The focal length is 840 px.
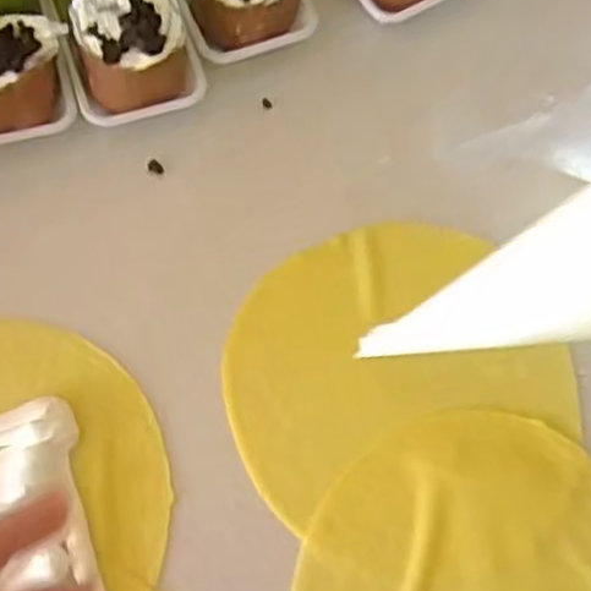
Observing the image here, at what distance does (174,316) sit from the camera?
1.667ft

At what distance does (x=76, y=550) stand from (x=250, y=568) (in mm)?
98

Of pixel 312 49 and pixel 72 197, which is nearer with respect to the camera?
pixel 72 197

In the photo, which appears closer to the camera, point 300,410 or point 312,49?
point 300,410

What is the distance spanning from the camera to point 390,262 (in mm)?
543

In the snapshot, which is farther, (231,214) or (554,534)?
(231,214)

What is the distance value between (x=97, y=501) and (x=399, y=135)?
0.301 m

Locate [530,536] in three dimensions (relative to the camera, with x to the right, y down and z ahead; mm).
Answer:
(133, 138, 488)

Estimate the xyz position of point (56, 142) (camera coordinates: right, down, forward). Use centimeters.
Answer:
(-15.1, -9.6, 53.4)

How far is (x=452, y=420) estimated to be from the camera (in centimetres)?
50.8

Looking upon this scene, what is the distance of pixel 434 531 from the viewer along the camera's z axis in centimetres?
48.0

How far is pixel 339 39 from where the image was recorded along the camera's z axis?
0.583m

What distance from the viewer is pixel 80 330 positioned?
0.494 m

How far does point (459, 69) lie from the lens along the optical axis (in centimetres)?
59.8

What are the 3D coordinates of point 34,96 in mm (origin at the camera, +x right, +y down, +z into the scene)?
(-155, -117, 506)

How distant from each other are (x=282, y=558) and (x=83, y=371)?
0.159 m

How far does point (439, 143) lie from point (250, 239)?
138 mm

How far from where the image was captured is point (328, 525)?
470 millimetres

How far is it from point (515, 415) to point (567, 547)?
0.264 feet

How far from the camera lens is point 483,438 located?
50.8 cm

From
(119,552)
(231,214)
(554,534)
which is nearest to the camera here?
(119,552)

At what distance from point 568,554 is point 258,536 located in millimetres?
175

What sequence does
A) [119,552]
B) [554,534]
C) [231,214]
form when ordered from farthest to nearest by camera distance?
[231,214] > [554,534] > [119,552]
